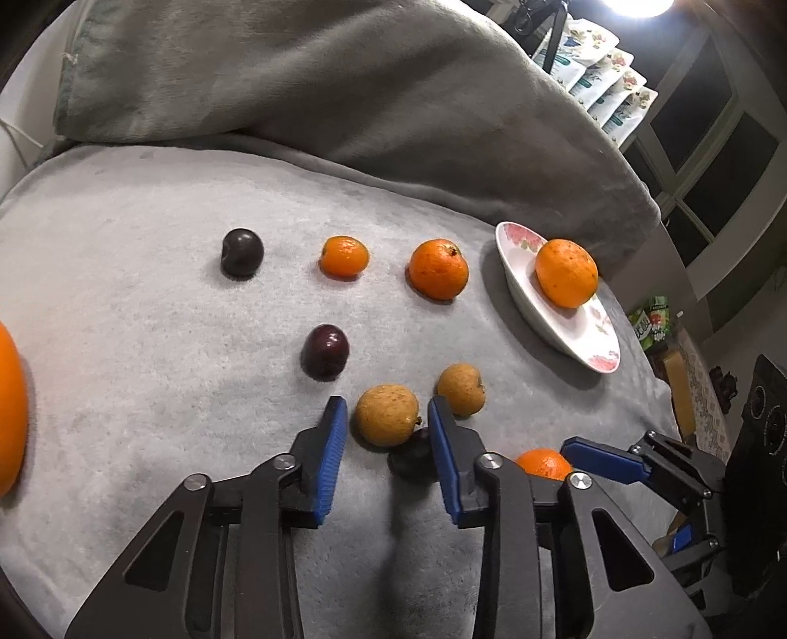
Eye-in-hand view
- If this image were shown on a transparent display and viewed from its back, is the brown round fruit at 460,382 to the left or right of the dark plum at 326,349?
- Left
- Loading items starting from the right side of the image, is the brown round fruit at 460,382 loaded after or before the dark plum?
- Before
